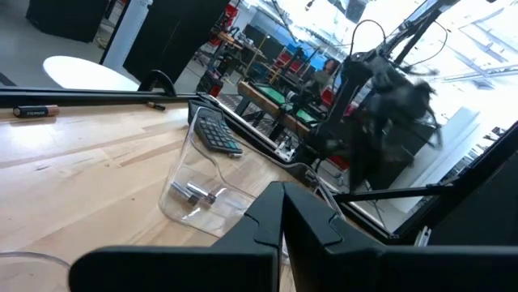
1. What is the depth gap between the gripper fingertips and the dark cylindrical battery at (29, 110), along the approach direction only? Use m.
Around 0.231 metres.
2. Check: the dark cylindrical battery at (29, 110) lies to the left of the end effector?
Yes.
